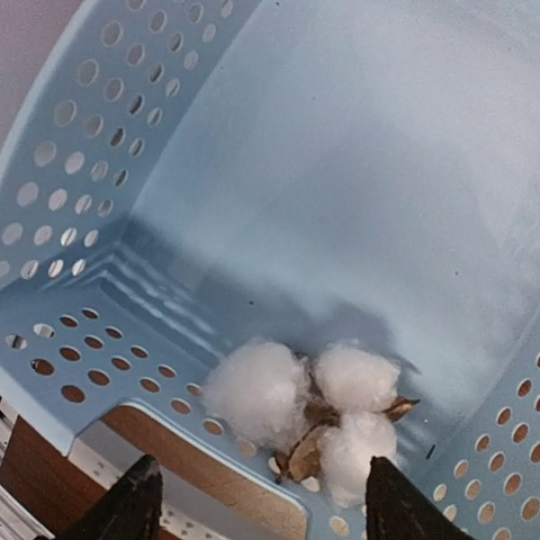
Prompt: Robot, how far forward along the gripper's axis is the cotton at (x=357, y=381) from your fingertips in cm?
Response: Something like 5.4 cm.

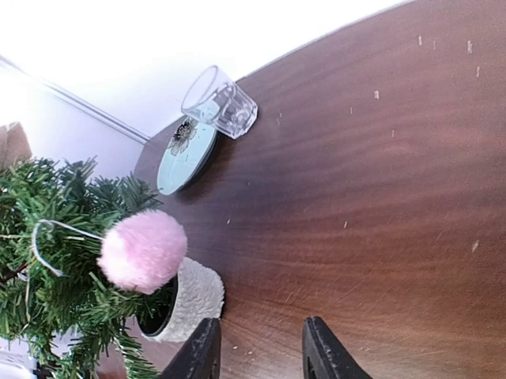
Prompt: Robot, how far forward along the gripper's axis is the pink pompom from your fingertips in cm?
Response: Something like 5.5 cm.

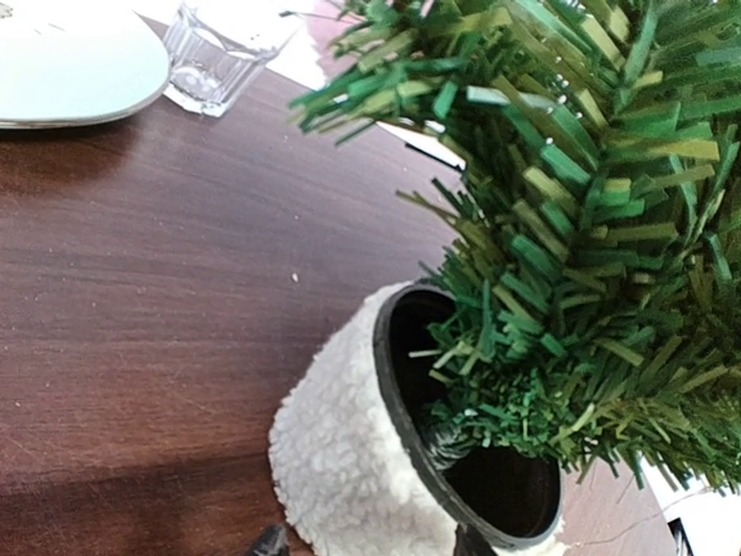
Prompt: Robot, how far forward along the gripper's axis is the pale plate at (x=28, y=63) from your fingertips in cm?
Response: Something like 12.4 cm.

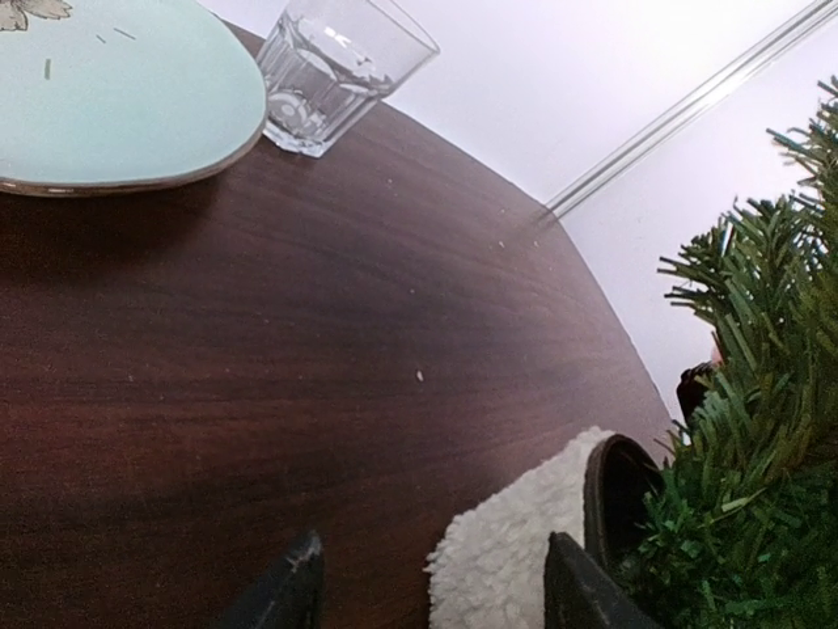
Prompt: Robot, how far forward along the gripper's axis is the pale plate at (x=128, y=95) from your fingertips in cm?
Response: Something like 9.7 cm.

